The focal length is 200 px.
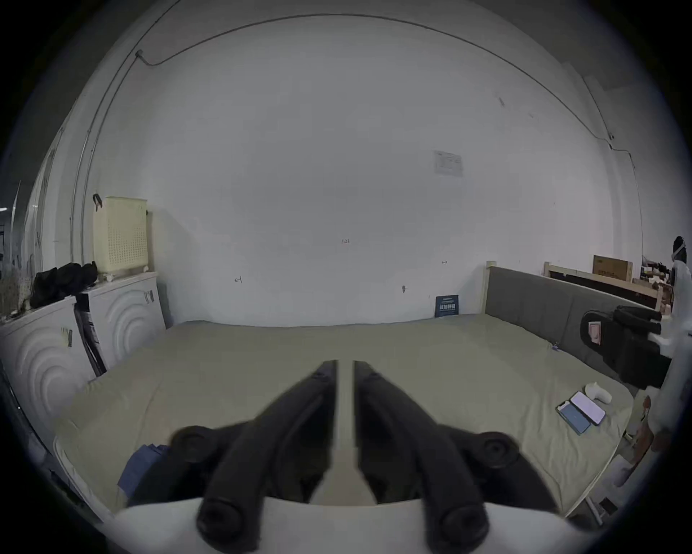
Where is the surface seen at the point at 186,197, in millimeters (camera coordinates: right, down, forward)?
(-1020, -511, 979)

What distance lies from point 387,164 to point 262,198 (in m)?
0.739

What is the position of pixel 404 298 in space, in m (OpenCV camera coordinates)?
(0.350, 0.126, 1.191)

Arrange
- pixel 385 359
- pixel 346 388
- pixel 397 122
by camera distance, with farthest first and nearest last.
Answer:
1. pixel 397 122
2. pixel 385 359
3. pixel 346 388

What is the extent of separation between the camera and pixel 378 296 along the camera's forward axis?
117.5 centimetres

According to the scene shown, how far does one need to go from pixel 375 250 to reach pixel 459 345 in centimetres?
66.4

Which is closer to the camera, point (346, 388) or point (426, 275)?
point (346, 388)

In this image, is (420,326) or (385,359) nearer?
(385,359)

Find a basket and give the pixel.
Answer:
[119, 234]

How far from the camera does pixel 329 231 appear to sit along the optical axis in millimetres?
1093

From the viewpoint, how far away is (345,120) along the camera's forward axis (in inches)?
38.59

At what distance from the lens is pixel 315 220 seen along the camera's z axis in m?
1.076

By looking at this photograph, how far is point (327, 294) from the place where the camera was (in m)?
1.149

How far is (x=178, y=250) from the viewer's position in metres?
1.032

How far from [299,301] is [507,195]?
1.646 metres

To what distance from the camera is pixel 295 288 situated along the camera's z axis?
1.129 meters

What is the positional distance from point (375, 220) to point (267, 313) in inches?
32.40

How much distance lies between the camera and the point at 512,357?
60.6 cm
